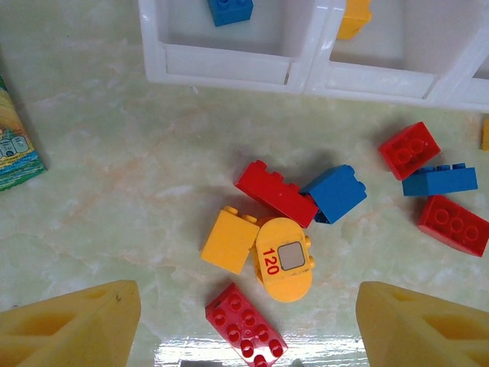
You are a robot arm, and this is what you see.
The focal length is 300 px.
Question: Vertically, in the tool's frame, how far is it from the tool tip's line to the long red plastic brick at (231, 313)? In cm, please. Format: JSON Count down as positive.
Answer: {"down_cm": 12.6}

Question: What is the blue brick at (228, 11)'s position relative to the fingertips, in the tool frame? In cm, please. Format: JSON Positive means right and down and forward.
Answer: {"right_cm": -1.9, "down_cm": -7.6, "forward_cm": 21.0}

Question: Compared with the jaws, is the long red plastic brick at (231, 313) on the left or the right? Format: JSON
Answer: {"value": "left"}

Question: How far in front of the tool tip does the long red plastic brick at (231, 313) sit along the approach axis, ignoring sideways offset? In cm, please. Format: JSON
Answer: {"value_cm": 8.2}

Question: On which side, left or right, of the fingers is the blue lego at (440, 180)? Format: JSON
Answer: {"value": "right"}

